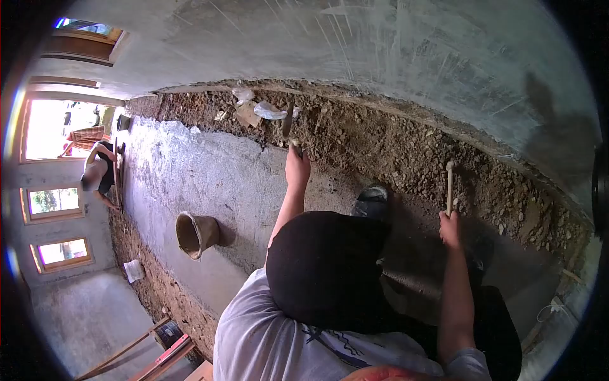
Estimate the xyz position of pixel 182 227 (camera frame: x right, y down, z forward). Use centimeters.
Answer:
(-65.3, 18.4, 84.1)

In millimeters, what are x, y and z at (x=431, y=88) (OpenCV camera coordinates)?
(292, -248, 353)

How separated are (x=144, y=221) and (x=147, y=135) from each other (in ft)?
2.660

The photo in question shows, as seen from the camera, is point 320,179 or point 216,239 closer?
point 320,179

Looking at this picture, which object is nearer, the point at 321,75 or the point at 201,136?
the point at 321,75

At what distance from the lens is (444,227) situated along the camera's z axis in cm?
49.8

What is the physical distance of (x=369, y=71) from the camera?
1.328ft

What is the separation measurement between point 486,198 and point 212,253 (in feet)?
4.478

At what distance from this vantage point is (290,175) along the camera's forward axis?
62.3 cm

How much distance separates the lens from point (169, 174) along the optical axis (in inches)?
44.59

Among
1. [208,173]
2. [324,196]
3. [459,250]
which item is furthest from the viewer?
[208,173]

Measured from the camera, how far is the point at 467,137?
0.505 meters

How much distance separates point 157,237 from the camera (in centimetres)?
125.9

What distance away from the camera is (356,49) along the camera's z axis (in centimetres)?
32.4

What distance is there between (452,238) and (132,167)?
256.4 centimetres

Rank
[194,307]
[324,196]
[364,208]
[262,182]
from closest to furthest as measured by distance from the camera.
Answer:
[364,208] → [324,196] → [262,182] → [194,307]

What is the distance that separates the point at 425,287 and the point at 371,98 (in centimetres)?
76.0

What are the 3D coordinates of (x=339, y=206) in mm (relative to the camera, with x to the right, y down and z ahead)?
(114, 56, 727)

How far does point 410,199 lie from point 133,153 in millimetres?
2457

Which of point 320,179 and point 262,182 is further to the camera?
point 262,182

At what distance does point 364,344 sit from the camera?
22.2 cm

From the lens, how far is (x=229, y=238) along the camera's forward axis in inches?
36.52

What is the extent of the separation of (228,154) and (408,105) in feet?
2.707
